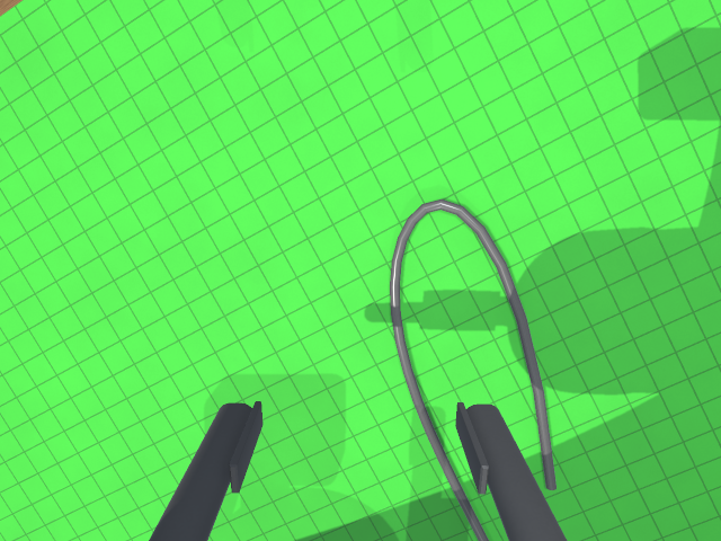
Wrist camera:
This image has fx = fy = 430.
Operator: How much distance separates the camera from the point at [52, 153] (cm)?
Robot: approx. 23.2 cm
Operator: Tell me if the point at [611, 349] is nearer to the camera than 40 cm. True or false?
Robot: true
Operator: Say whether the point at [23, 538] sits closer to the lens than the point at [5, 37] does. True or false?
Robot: false
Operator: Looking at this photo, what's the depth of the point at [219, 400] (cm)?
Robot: approx. 24.3 cm
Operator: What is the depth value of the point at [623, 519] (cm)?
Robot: approx. 23.2 cm
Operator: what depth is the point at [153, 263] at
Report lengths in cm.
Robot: approx. 23.5 cm
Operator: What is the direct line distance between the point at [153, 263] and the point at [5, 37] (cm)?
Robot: approx. 14.1 cm
